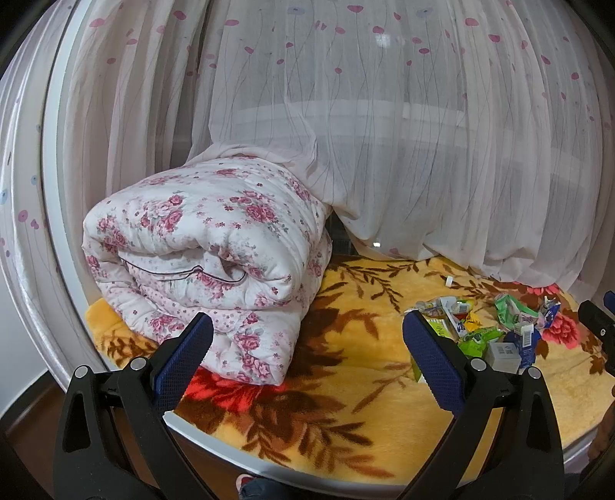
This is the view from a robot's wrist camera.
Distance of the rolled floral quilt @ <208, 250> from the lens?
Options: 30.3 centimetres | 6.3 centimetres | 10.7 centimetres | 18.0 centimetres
30.3 centimetres

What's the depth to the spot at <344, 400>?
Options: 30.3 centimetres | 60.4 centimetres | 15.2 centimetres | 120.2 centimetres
30.3 centimetres

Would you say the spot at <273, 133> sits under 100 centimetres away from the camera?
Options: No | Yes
Yes

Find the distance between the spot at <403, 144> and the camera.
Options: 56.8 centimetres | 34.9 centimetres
56.8 centimetres

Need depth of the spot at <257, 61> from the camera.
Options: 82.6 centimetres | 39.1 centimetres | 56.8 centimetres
56.8 centimetres

